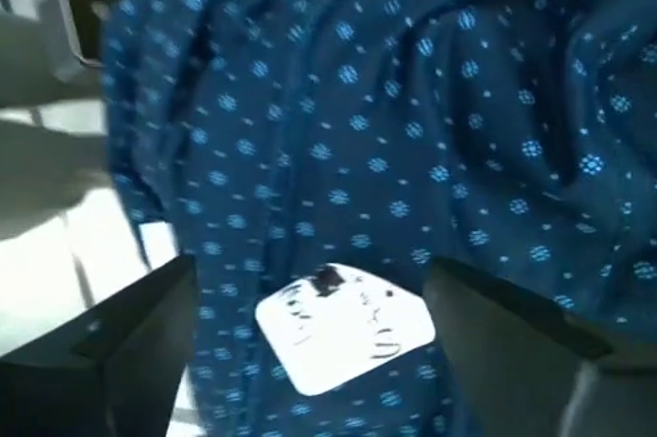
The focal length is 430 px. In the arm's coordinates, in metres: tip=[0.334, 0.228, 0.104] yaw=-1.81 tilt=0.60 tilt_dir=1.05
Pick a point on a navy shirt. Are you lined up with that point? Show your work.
Navy shirt: at (382, 113)
Where the gripper would land, going straight down: (366, 243)
Offset right in the picture ≈ 0.000 m
Offset up in the picture ≈ 0.039 m
Picture right, in the arm's axes = (cos(yaw), sin(yaw)) = (cos(-1.81), sin(-1.81)) = (-0.237, -0.972)
Picture up, in the arm's axes = (-sin(yaw), cos(yaw)) = (0.972, -0.237)
Move = offset right × picture right + offset up × picture up = 0.000 × (-0.237, -0.972) + 0.039 × (0.972, -0.237) = (0.038, -0.009) m
Target = tip + move = (0.334, 0.228) + (0.038, -0.009) = (0.372, 0.219) m
Distance to move = √(0.038² + (-0.009)²) = 0.039 m
Lined up (within 0.02 m)? 0.039 ≥ 0.02, so no
